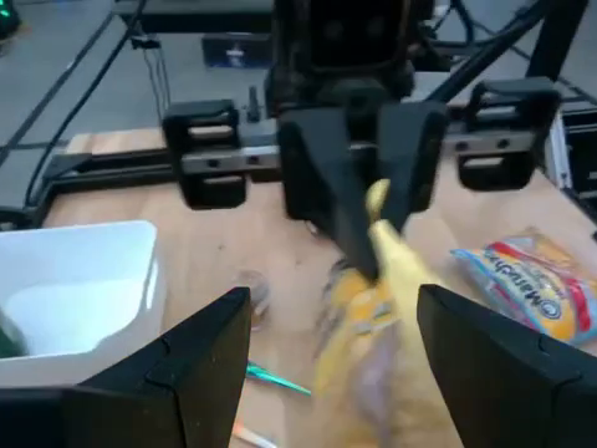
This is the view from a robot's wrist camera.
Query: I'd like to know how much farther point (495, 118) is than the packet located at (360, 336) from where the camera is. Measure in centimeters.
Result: 6.0 cm
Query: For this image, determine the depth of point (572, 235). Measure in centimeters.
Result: 49.9 cm
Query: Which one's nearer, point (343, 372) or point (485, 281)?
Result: point (343, 372)
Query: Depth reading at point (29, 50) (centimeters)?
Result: 361.6 cm
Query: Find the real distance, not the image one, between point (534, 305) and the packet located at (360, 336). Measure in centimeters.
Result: 31.4 cm
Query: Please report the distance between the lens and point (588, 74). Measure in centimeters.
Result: 276.6 cm
